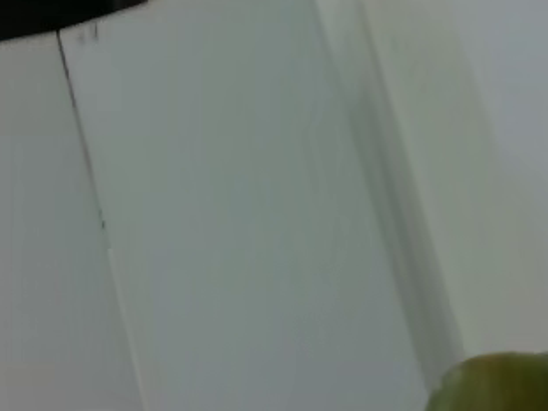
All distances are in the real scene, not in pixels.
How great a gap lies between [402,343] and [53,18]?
3608 millimetres

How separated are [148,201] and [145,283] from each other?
0.365ft

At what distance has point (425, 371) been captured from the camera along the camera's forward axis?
137.5cm

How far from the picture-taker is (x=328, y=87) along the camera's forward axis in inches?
57.13

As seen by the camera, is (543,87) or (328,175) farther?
(328,175)

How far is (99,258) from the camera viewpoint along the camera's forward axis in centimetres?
144.8

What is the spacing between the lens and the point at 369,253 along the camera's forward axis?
1394 mm

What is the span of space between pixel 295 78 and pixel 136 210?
28.2 centimetres

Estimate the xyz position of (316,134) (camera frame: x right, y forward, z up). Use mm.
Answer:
(57, 1438, 95)

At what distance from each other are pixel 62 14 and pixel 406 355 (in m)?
3.62

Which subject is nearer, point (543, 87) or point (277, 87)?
point (543, 87)

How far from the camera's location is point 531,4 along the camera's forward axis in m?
0.84

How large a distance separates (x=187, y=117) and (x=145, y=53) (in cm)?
11.5

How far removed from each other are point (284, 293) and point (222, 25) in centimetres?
38.9

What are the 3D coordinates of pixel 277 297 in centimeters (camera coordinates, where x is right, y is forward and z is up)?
(0.5, 140.0, -12.1)

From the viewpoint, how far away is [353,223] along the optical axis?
1405 mm

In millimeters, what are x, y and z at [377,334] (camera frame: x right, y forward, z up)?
(134, 1373, -167)

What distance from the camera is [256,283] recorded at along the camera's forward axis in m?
1.41

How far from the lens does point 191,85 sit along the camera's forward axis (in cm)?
148.1

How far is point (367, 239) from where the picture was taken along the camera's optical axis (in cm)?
139.8

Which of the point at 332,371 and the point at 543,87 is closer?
the point at 543,87
